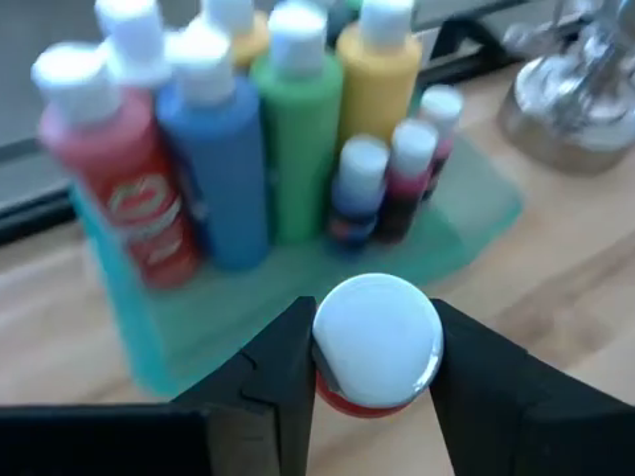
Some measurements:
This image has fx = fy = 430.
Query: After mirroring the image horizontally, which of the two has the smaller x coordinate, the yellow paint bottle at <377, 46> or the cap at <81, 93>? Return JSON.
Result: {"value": "the yellow paint bottle"}
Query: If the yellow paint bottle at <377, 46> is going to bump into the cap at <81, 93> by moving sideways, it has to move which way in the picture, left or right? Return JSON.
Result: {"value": "left"}
